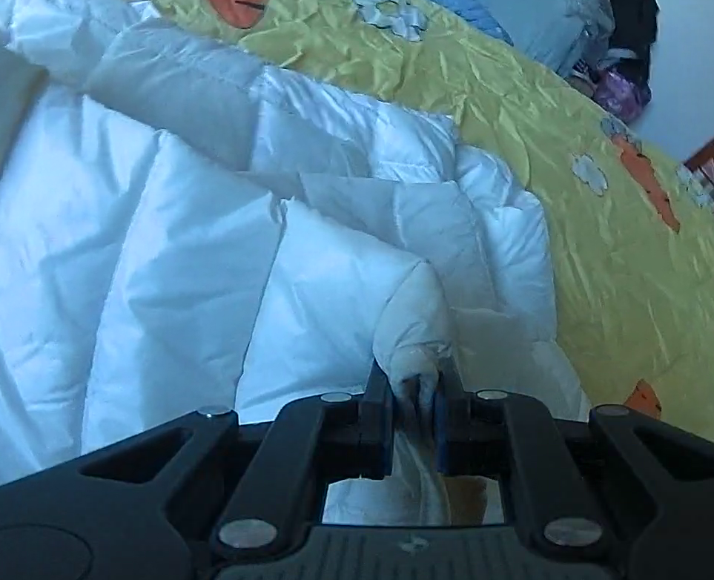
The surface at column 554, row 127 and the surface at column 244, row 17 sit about 0.37 m from each other.
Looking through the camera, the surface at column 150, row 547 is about 0.06 m away.
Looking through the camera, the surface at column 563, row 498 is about 0.07 m away.
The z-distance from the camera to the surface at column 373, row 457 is 0.10 m.
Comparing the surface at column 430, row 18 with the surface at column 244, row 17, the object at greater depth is the surface at column 430, row 18.
